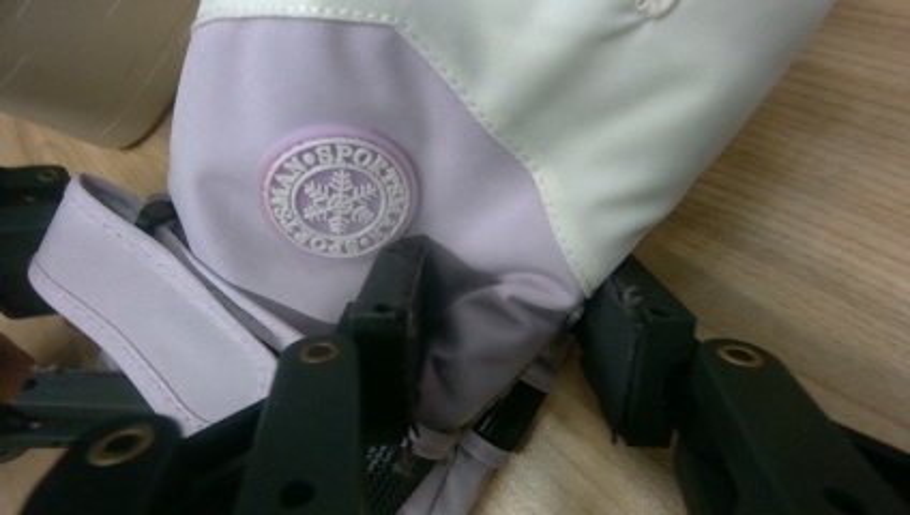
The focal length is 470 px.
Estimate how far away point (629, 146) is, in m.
0.076
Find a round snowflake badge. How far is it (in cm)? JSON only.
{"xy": [338, 194], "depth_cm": 8.8}
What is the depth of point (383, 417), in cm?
7.6
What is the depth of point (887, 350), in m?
0.090
